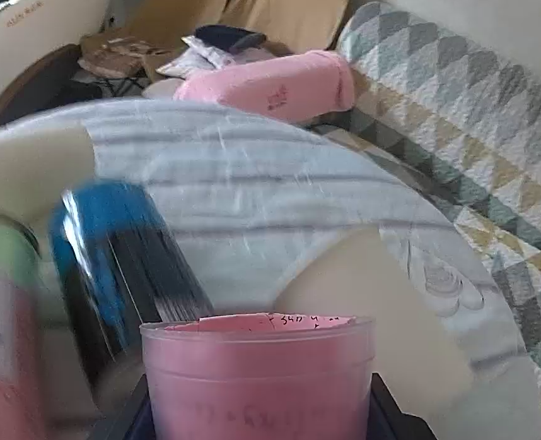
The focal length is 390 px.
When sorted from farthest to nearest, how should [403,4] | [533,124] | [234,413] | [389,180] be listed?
1. [403,4]
2. [533,124]
3. [389,180]
4. [234,413]

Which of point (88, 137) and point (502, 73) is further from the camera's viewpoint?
point (502, 73)

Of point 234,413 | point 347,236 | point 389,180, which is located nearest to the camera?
point 234,413

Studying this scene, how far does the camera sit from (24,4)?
1.180 metres

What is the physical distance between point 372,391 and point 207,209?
0.205 m

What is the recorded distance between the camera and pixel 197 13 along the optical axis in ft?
5.344

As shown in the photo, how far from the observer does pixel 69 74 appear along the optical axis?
1.630m

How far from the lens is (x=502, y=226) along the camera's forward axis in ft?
3.352

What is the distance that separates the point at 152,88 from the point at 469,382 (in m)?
1.386

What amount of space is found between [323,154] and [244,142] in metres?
0.074

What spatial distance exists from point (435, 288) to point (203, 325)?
18.6 cm

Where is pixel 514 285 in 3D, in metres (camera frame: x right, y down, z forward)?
(0.597, 0.135, 0.803)

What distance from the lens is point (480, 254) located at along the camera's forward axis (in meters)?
0.877

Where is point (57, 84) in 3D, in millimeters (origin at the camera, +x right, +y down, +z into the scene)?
(-992, -685, 1580)

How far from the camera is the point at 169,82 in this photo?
1.310 metres

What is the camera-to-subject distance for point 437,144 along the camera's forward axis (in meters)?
1.100

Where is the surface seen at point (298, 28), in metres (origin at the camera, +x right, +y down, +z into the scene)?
(0.111, -0.746, 1.373)

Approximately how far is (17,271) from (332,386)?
151mm

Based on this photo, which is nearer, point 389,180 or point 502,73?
point 389,180

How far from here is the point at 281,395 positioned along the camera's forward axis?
2.96 inches

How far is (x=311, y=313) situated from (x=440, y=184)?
3.587 feet

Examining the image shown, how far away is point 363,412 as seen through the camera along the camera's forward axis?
0.087 metres

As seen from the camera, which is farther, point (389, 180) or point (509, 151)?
point (509, 151)
